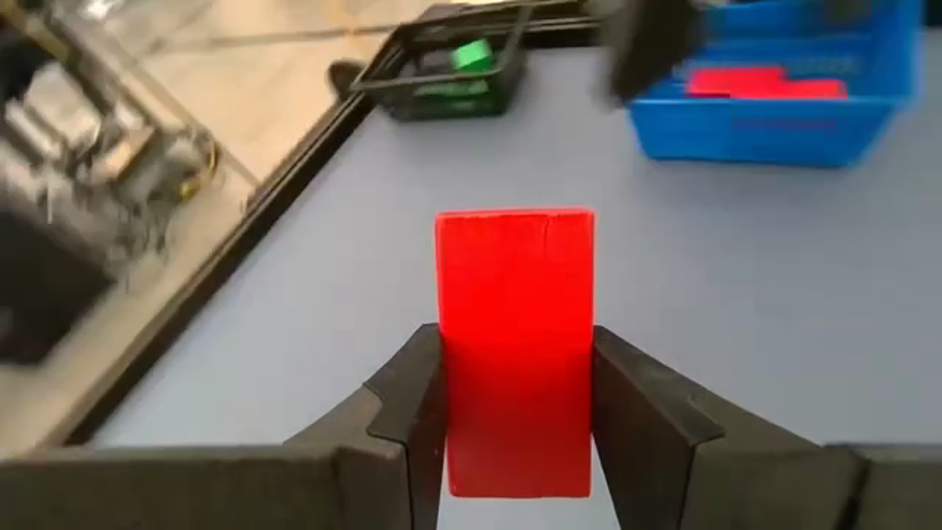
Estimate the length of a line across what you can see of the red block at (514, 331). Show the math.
True size ~ 5.9 cm
Endpoints: (514, 211), (514, 496)
Size in the image = 496 - 211 = 285 px
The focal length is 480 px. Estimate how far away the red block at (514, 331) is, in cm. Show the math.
Depth = focal length * true size / size in the image = 480 * 5.9 / 285 = 9.9 cm
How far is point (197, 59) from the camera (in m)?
3.70
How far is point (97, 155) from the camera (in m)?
2.50
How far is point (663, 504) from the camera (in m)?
0.07
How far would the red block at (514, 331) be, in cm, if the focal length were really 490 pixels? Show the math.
Depth = focal length * true size / size in the image = 490 * 5.9 / 285 = 10.1 cm
